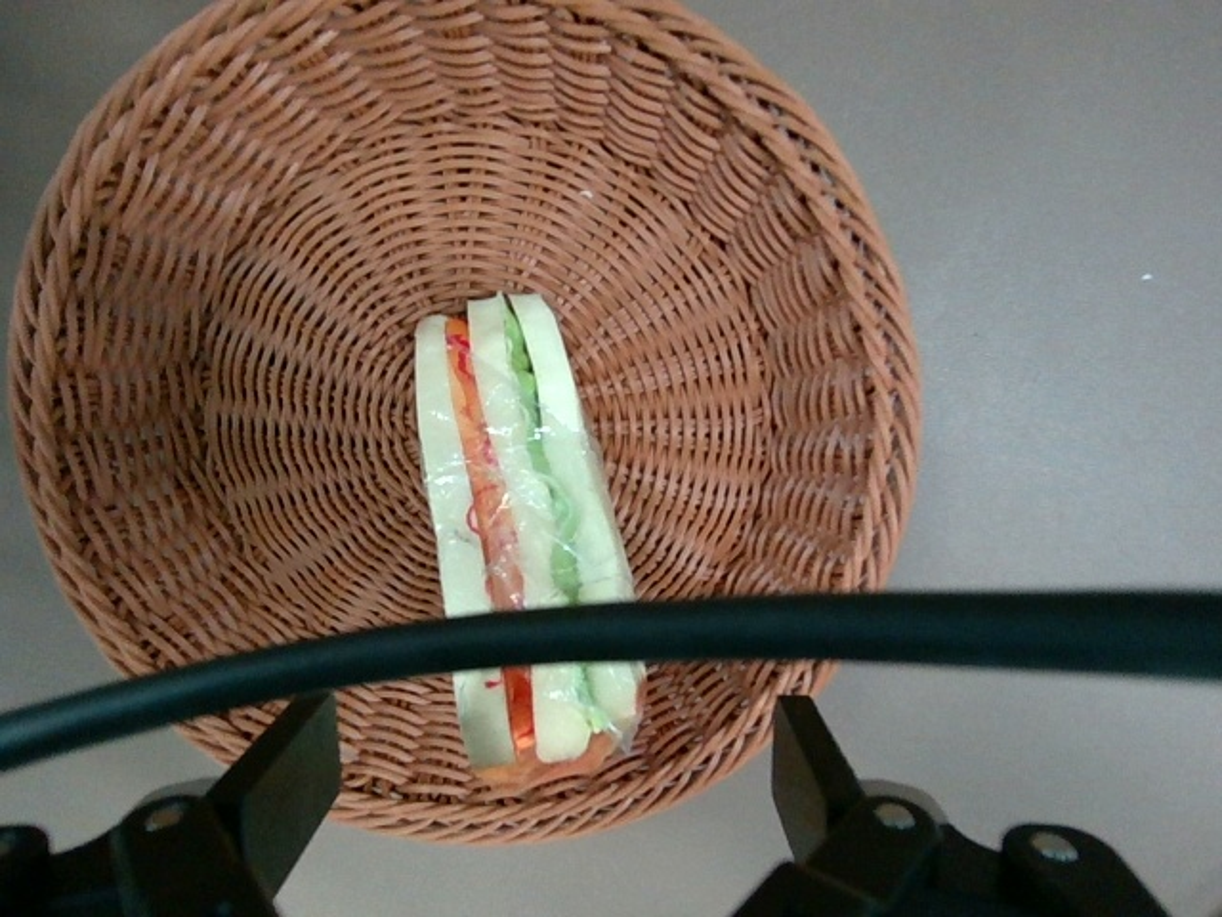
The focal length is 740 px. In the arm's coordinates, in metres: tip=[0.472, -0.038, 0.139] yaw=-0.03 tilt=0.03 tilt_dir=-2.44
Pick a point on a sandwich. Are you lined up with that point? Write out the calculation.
Sandwich: pixel (522, 554)
Spot straight below the gripper: (567, 671)
Error right in the image ≈ -0.014 m
Error up in the image ≈ 0.022 m
Image right, in the arm's axes = (cos(yaw), sin(yaw)) = (cos(-0.03), sin(-0.03)) = (1.000, -0.030)
Image up, in the arm's axes = (-sin(yaw), cos(yaw)) = (0.030, 1.000)
Move = error right * image right + error up * image up = -0.014 * (1.000, -0.030) + 0.022 * (0.030, 1.000) = (-0.013, 0.022) m
New position = tip + move = (0.472, -0.038) + (-0.013, 0.022) = (0.459, -0.016) m
Length of the move = sqrt((-0.013)^2 + 0.022^2) = 0.026 m
Lined up (within 0.02 m)? 0.026 >= 0.02, so no
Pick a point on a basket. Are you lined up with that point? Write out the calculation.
Basket: pixel (231, 287)
Spot straight below the gripper: (567, 671)
Error right in the image ≈ -0.129 m
Error up in the image ≈ 0.098 m
Image right, in the arm's axes = (cos(yaw), sin(yaw)) = (cos(-0.03), sin(-0.03)) = (1.000, -0.030)
Image up, in the arm's axes = (-sin(yaw), cos(yaw)) = (0.030, 1.000)
Move = error right * image right + error up * image up = -0.129 * (1.000, -0.030) + 0.098 * (0.030, 1.000) = (-0.126, 0.102) m
New position = tip + move = (0.472, -0.038) + (-0.126, 0.102) = (0.346, 0.064) m
Length of the move = sqrt((-0.126)^2 + 0.102^2) = 0.162 m
Lined up (within 0.02 m)? 0.162 >= 0.02, so no
